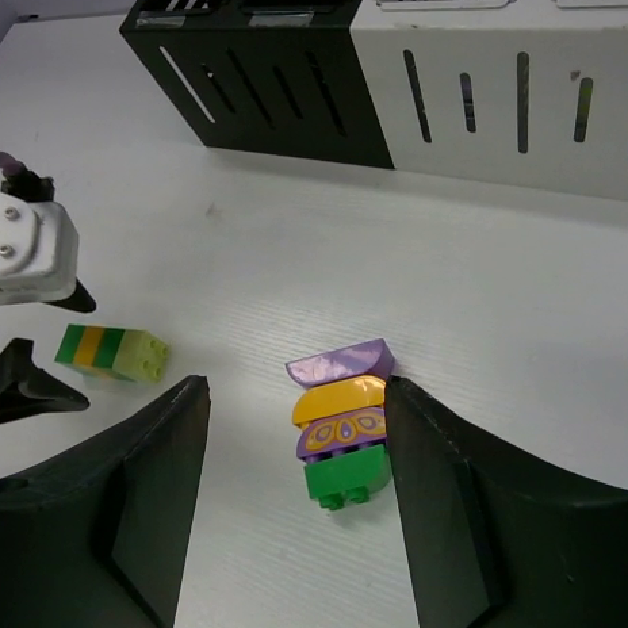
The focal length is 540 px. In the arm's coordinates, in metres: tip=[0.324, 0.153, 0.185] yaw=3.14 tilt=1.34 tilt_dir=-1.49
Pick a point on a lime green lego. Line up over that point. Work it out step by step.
Lime green lego: pixel (351, 477)
Going straight down, the gripper lands at: (411, 488)
Error right in the picture ≈ -0.027 m
Error up in the picture ≈ 0.003 m
Picture right, in the arm's axes = (cos(yaw), sin(yaw)) = (cos(3.14), sin(3.14)) = (-1.000, 0.002)
Picture up, in the arm's axes = (-sin(yaw), cos(yaw)) = (-0.002, -1.000)
Move = error right * picture right + error up * picture up = -0.027 * (-1.000, 0.002) + 0.003 * (-0.002, -1.000) = (0.027, -0.003) m
New position = tip + move = (0.324, 0.153) + (0.027, -0.003) = (0.351, 0.150) m
Length of the move = sqrt(0.027^2 + (-0.003)^2) = 0.027 m
Lined up before moving (within 0.02 m)? 0.027 >= 0.02, so no
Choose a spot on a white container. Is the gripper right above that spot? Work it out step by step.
White container: pixel (579, 92)
Going straight down, the gripper lands at: (411, 488)
Error right in the picture ≈ 0.120 m
Error up in the picture ≈ 0.175 m
Picture right, in the arm's axes = (cos(yaw), sin(yaw)) = (cos(3.14), sin(3.14)) = (-1.000, 0.002)
Picture up, in the arm's axes = (-sin(yaw), cos(yaw)) = (-0.002, -1.000)
Move = error right * picture right + error up * picture up = 0.120 * (-1.000, 0.002) + 0.175 * (-0.002, -1.000) = (-0.120, -0.175) m
New position = tip + move = (0.324, 0.153) + (-0.120, -0.175) = (0.204, -0.022) m
Length of the move = sqrt((-0.120)^2 + (-0.175)^2) = 0.212 m
Lined up (within 0.02 m)? 0.212 >= 0.02, so no
